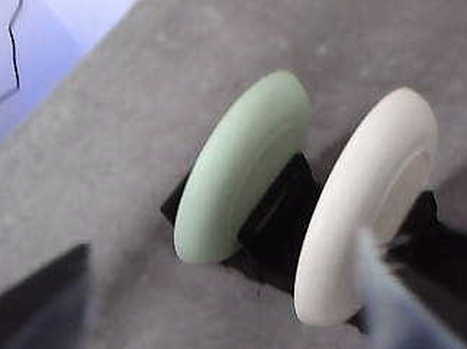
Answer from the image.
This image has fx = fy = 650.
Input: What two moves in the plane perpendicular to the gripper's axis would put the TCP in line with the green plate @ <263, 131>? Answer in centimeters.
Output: 3 to the right, 12 down
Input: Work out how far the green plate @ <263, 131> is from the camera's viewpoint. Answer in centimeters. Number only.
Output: 54
